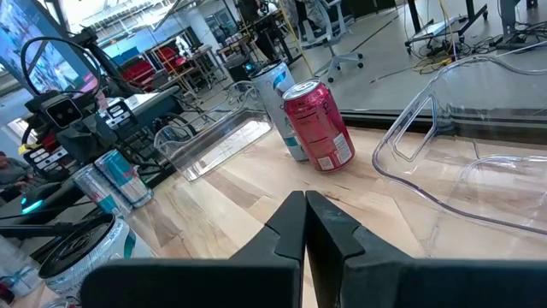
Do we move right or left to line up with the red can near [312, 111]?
For the red can near [312, 111], it's right.
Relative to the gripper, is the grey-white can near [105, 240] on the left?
yes
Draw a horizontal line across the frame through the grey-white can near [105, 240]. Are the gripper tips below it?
No.
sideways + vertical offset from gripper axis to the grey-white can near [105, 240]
It's 12.7 centimetres to the left and 6.3 centimetres down in the gripper's frame.
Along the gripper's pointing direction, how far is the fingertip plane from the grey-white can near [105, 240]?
The grey-white can near [105, 240] is 5.7 centimetres ahead.
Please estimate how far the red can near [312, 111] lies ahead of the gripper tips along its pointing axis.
24.8 centimetres more.
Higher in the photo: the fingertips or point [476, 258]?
In the photo, the fingertips appear higher than point [476, 258].
